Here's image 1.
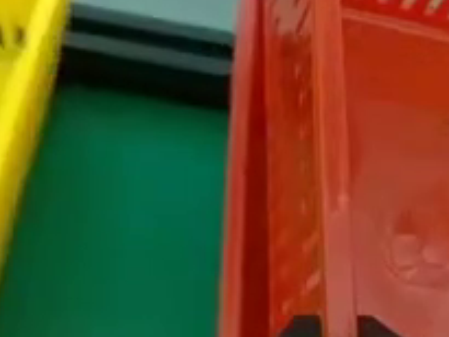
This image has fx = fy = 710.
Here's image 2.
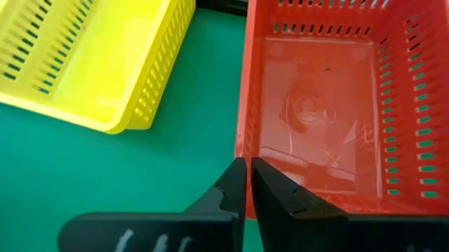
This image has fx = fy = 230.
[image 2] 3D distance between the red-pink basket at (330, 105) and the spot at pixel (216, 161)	9.6 cm.
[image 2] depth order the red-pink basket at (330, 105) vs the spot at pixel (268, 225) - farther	The red-pink basket at (330, 105).
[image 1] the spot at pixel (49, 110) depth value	23.8 cm.
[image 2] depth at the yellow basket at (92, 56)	19.3 cm.
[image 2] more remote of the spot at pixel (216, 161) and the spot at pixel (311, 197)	The spot at pixel (216, 161).
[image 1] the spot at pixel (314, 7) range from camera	11.7 cm.
